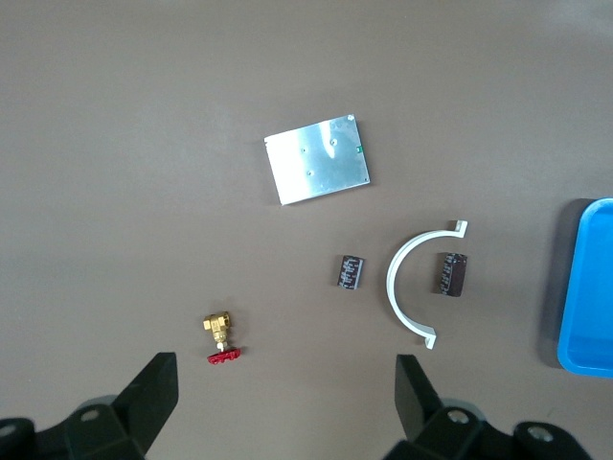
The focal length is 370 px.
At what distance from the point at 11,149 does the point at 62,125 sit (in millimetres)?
94

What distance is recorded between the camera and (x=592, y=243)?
1.813 ft

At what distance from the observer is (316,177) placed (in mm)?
528

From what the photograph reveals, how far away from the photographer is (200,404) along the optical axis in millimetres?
618

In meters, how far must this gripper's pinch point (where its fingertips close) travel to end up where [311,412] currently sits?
0.502

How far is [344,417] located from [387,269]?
0.256 meters

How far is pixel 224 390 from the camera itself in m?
0.613

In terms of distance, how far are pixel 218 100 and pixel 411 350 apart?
1.608ft

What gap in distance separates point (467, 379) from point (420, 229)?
0.255 metres

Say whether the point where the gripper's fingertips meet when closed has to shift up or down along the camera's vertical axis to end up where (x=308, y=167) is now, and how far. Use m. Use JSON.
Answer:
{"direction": "up", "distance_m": 0.157}

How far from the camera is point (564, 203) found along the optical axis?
55.0 cm

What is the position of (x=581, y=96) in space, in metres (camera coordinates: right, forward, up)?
(0.394, 0.532, 0.199)

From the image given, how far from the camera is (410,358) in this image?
5.77 inches

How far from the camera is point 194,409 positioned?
2.033 feet

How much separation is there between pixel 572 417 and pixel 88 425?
2.377 feet

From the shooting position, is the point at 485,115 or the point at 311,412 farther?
the point at 311,412

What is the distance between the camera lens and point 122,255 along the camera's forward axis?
596 mm

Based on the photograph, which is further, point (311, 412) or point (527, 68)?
point (311, 412)

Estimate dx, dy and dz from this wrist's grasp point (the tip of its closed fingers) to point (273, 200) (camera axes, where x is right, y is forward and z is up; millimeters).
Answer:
(-45, 409, 114)

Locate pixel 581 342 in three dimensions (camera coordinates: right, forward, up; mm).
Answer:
(421, 568, -168)

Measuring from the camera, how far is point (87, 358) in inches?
24.37

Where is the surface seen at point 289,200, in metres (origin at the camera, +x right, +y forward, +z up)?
(-0.029, 0.535, 0.048)

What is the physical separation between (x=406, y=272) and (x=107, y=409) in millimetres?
511

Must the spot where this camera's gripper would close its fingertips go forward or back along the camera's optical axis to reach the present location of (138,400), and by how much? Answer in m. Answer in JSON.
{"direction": "back", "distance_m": 0.048}
